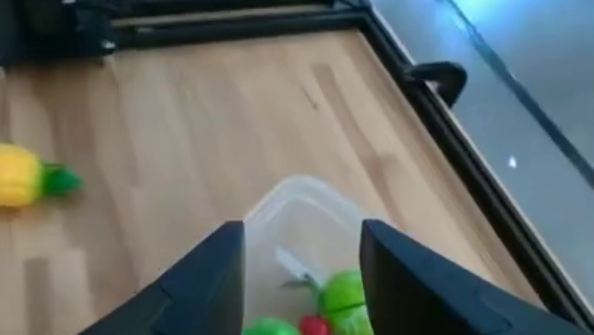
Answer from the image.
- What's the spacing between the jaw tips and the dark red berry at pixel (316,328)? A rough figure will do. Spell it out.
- twenty-six centimetres
